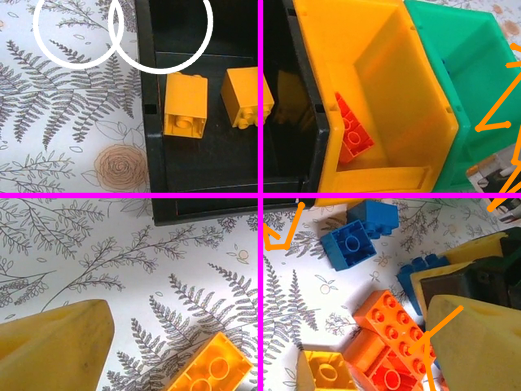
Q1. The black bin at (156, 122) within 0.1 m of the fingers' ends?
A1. no

